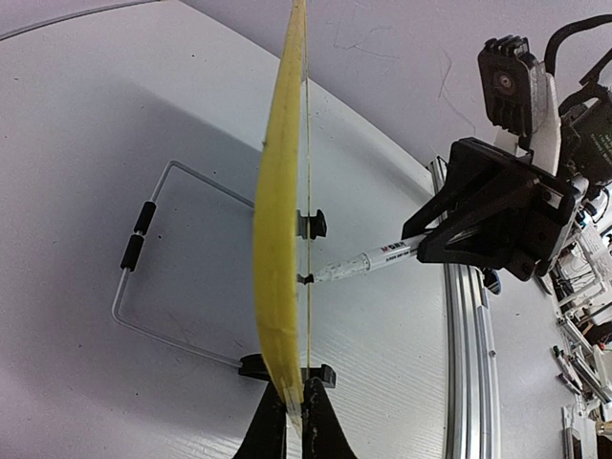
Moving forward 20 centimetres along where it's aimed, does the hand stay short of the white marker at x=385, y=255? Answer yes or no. No.
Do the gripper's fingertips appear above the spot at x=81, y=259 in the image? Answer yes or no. No.
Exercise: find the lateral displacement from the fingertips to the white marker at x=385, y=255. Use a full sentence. Lining my fingers up with the white marker at x=385, y=255 takes a sideways move of 42 millimetres to the right.
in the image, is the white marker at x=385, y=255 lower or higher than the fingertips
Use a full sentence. The white marker at x=385, y=255 is higher in the image.
